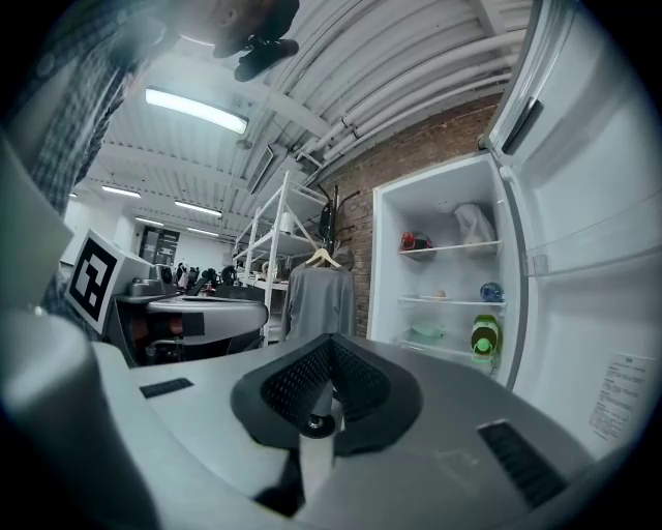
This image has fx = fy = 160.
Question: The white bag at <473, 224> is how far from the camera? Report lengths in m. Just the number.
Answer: 0.498

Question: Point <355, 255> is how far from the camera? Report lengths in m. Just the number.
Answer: 1.455

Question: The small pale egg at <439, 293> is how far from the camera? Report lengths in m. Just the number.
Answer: 0.526

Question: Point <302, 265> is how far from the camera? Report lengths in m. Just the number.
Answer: 1.023

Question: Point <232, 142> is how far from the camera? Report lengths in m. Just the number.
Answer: 1.813

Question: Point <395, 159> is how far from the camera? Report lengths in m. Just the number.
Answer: 1.229

